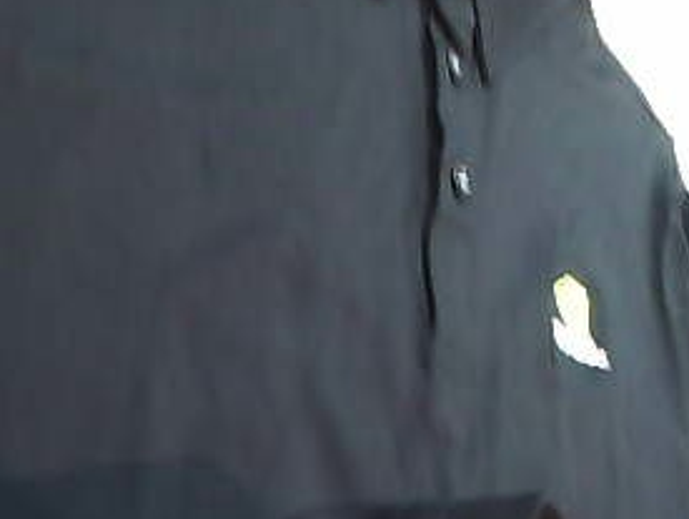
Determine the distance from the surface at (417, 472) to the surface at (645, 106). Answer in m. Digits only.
0.325
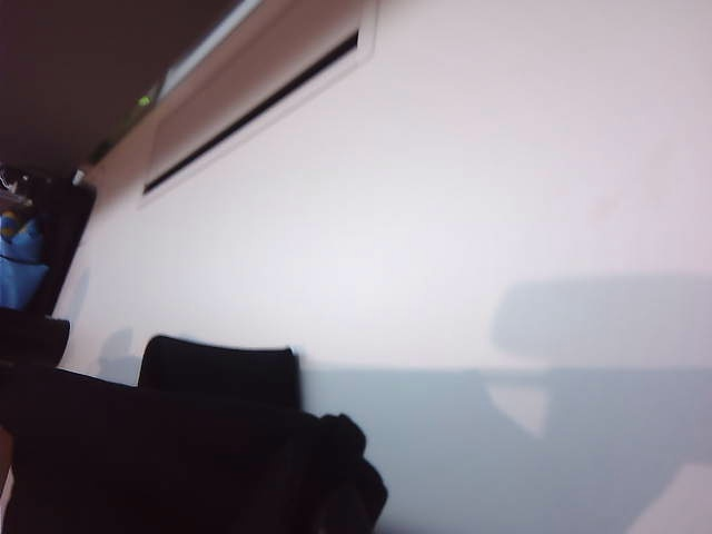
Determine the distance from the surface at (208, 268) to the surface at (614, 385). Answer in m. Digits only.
0.325
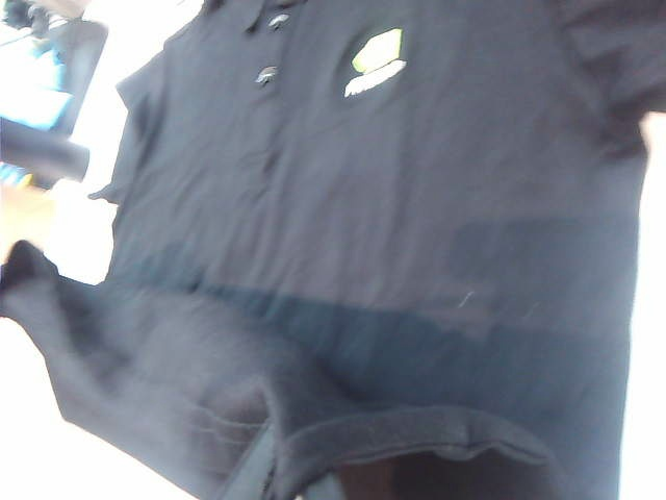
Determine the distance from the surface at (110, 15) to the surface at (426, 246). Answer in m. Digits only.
0.786
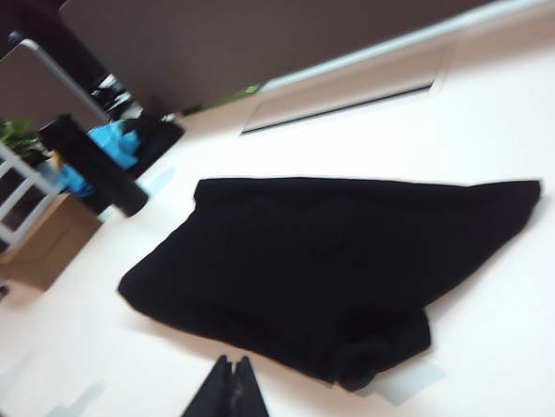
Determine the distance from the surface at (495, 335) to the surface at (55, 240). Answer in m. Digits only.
0.795
